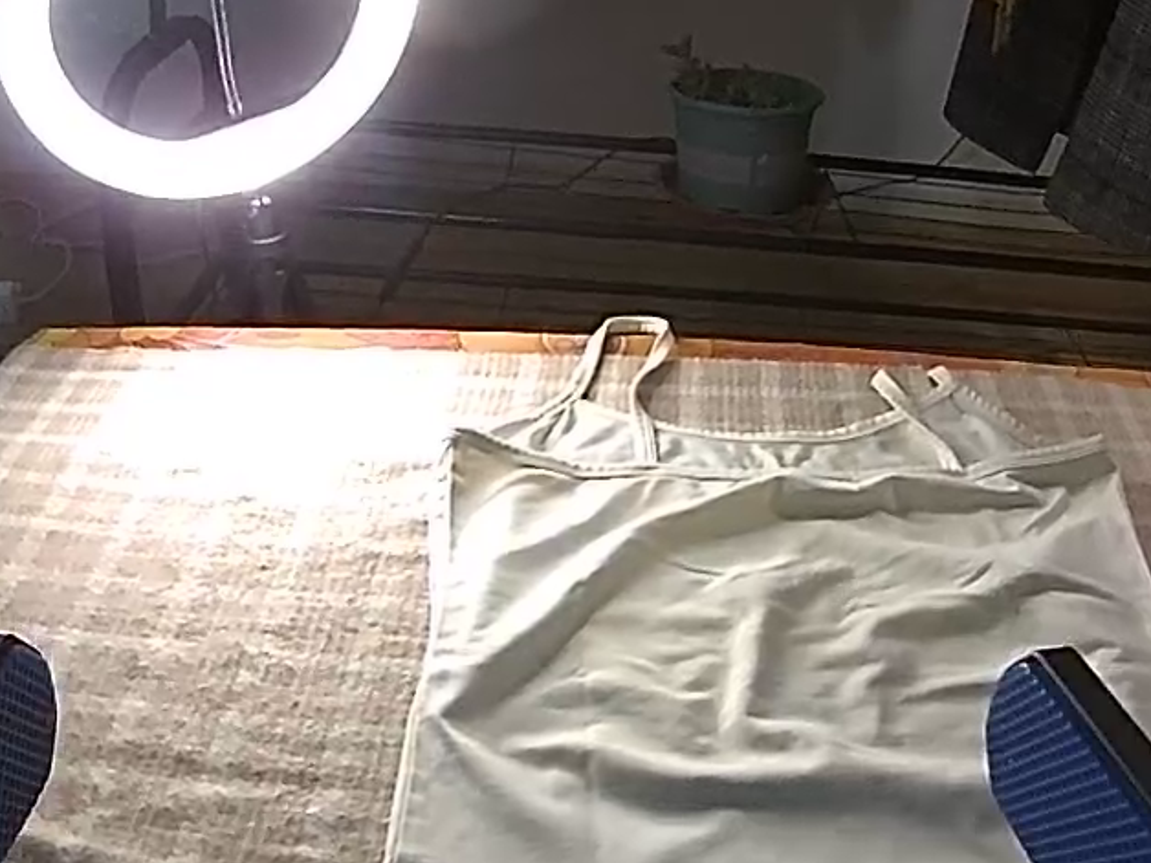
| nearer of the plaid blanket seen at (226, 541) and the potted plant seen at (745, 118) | The plaid blanket. |
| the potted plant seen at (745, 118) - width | 13 centimetres. |
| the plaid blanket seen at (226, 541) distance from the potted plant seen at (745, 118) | 68 centimetres. |
